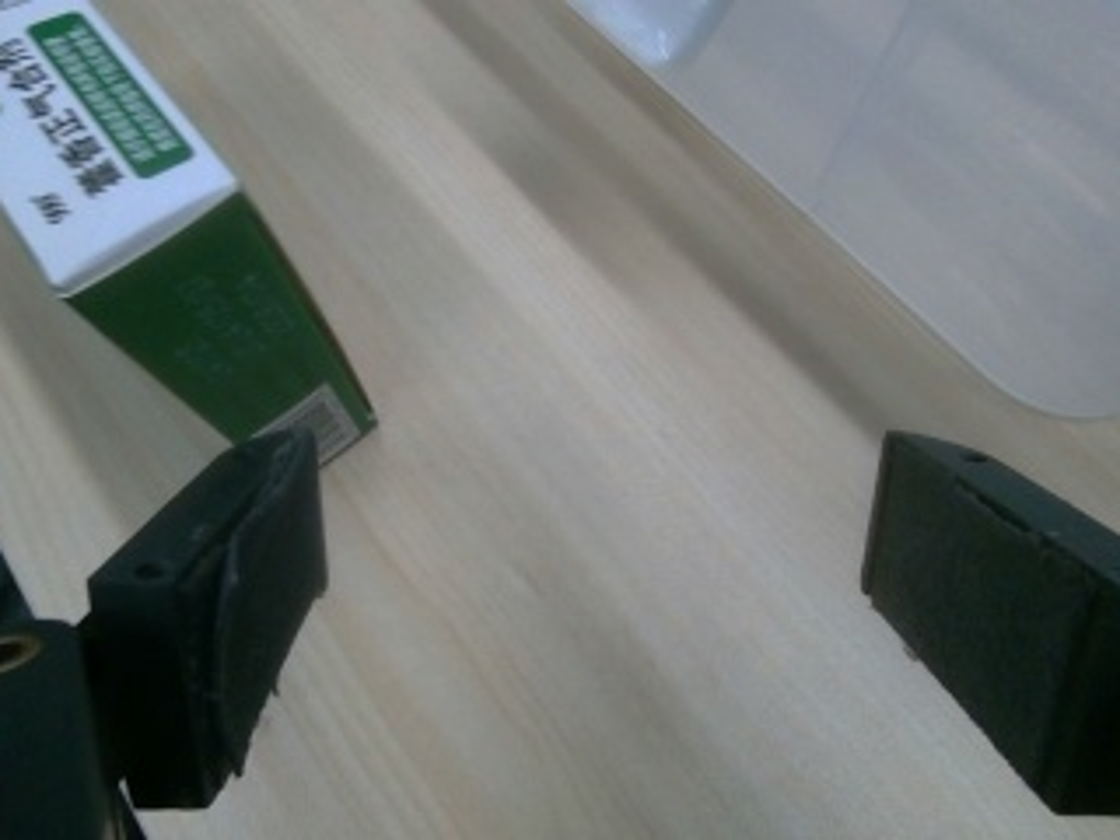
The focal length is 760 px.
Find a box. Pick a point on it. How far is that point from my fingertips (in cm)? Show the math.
Where the fingertips would meet: at (583, 464), depth ≈ 11.2 cm
Box: at (152, 243), depth ≈ 9.8 cm
Forward = object depth − fingertip depth = 9.8 − 11.2 = -1.4 cm
Right of the fingertips ≈ -5.7 cm
Down from the fingertips ≈ -2.9 cm
Total distance = √(forward² + right² + down²) = √((-1.4)² + (-5.7)² + (-2.9)²) = 6.5 cm
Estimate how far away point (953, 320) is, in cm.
19.8
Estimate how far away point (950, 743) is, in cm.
16.0
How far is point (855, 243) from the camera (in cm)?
20.7
